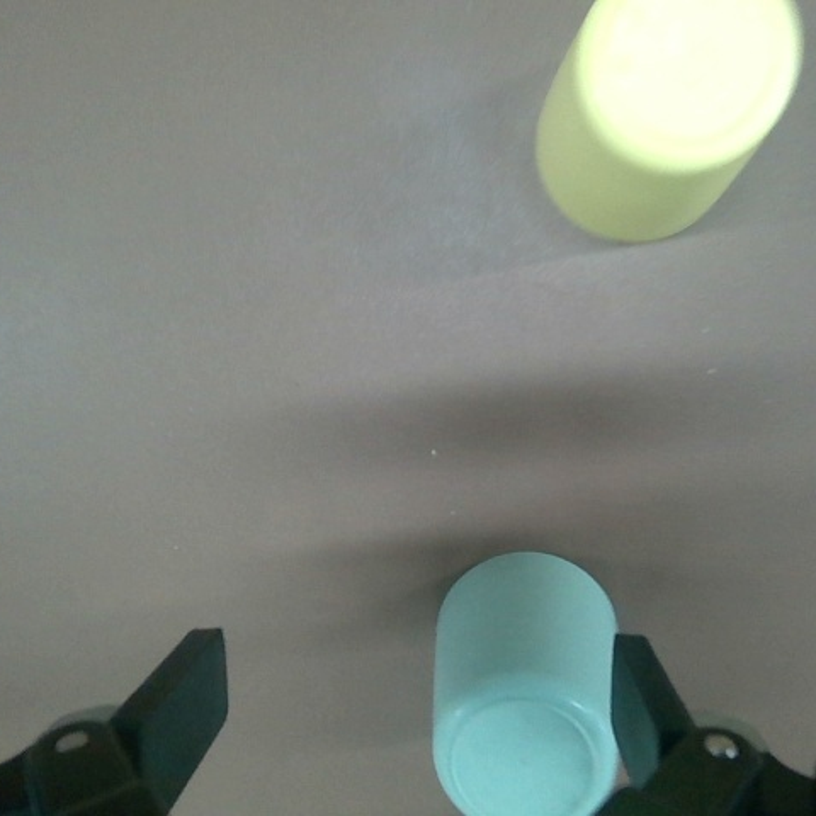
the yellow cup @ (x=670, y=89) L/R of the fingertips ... Right
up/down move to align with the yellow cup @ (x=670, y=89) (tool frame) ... Up: 0.14 metres
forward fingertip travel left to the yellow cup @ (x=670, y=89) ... 0.02 metres
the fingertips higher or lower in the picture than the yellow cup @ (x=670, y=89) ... Lower
